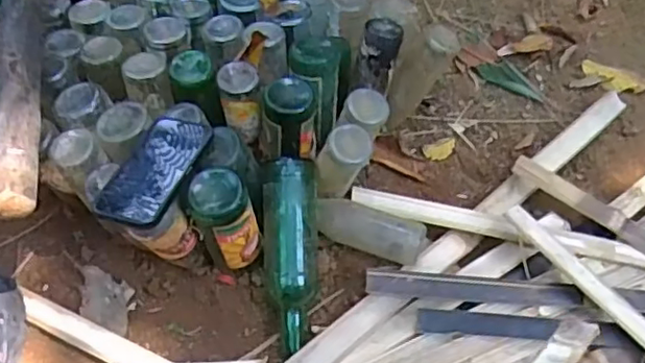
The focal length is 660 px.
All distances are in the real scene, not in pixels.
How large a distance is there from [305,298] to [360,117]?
9.60 inches

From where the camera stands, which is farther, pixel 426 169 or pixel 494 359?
pixel 426 169

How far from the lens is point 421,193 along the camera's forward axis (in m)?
0.98

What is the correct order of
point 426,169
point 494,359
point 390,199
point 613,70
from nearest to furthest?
point 494,359
point 390,199
point 426,169
point 613,70

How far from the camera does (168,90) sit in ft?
2.94

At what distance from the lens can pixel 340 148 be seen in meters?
0.82

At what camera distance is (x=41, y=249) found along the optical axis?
0.90 metres

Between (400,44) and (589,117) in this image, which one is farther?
(589,117)

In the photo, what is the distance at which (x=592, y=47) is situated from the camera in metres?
1.22

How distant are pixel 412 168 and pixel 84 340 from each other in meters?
0.52

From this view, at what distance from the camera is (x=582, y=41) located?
1.23m

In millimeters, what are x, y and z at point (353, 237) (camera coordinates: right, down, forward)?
(42, 77, 903)

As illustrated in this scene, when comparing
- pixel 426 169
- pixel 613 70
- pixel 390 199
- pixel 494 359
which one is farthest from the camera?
pixel 613 70

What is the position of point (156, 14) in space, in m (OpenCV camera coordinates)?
(-0.237, -0.238, 0.932)

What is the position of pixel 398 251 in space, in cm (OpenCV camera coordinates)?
(10.2, 9.5, 88.2)

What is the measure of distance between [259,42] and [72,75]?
0.25 meters

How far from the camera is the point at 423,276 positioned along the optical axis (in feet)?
2.82

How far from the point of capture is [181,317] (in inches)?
34.24

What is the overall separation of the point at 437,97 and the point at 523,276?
361 millimetres

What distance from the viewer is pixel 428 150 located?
1.04 meters

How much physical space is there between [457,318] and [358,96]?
0.32 meters

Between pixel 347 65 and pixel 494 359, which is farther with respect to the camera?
pixel 347 65

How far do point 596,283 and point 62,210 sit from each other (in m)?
0.73
